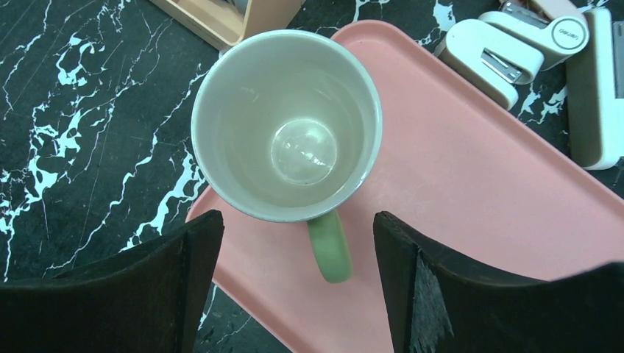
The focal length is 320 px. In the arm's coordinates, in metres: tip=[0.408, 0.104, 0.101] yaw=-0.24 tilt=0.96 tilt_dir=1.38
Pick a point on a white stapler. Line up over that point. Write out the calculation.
White stapler: at (497, 62)
Spot straight below the gripper: (295, 217)
Offset right in the image ≈ 0.128 m
Offset up in the image ≈ 0.099 m
Image right, in the arm's axes = (cos(yaw), sin(yaw)) = (cos(-0.24), sin(-0.24)) = (0.971, -0.238)
Image up, in the arm's axes = (-sin(yaw), cos(yaw)) = (0.238, 0.971)
Move = offset right * image right + offset up * image up = 0.128 * (0.971, -0.238) + 0.099 * (0.238, 0.971) = (0.148, 0.066) m
Goal = tip + move = (0.408, 0.104) + (0.148, 0.066) = (0.556, 0.170) m
Length of the move = sqrt(0.148^2 + 0.066^2) = 0.162 m
Lined up before moving (within 0.02 m)? 0.162 >= 0.02, so no
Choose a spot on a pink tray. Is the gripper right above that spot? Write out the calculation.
Pink tray: at (471, 178)
Spot straight below the gripper: (295, 217)
Offset right in the image ≈ 0.116 m
Offset up in the image ≈ 0.023 m
Image right, in the arm's axes = (cos(yaw), sin(yaw)) = (cos(-0.24), sin(-0.24)) = (0.971, -0.238)
Image up, in the arm's axes = (-sin(yaw), cos(yaw)) = (0.238, 0.971)
Move = offset right * image right + offset up * image up = 0.116 * (0.971, -0.238) + 0.023 * (0.238, 0.971) = (0.118, -0.005) m
Goal = tip + move = (0.408, 0.104) + (0.118, -0.005) = (0.526, 0.099) m
Length of the move = sqrt(0.118^2 + (-0.005)^2) = 0.118 m
Lined up (within 0.02 m)? 0.118 >= 0.02, so no
